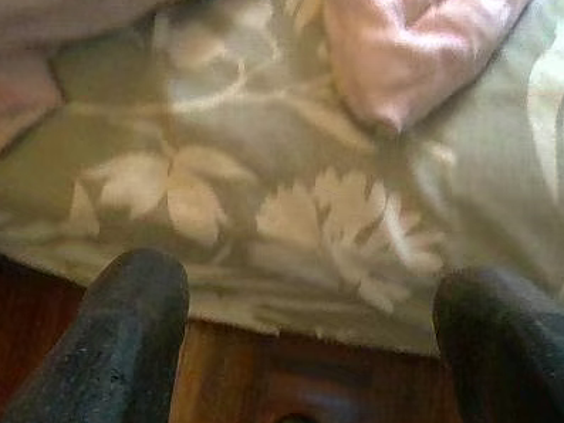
Can you tell how far pixel (125, 112) is from the camera in mm? Digits only.
278
Please report the distance between the lens and pixel (377, 315). Report lengths in mm. Digits only.
355
Pixel (256, 156) is how far from the camera in mm? Digits only.
280
Pixel (189, 144) — depth in mm? Digits only.
280
For the log: distance between pixel (256, 156) and pixel (377, 315) in mm? Digits only.
139
